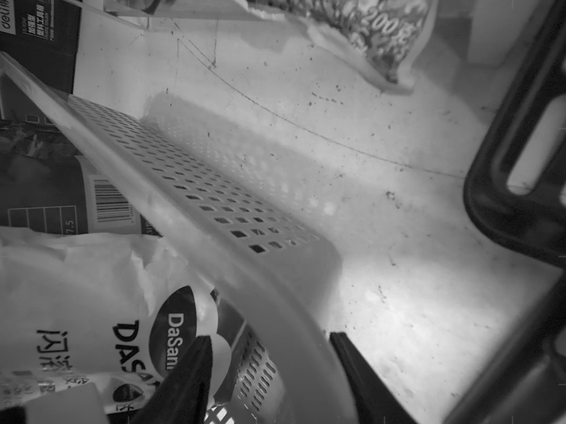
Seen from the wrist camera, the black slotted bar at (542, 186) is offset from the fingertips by 10.6 cm right.
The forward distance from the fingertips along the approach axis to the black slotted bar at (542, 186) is 2.6 cm.
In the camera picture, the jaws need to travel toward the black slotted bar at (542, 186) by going up.
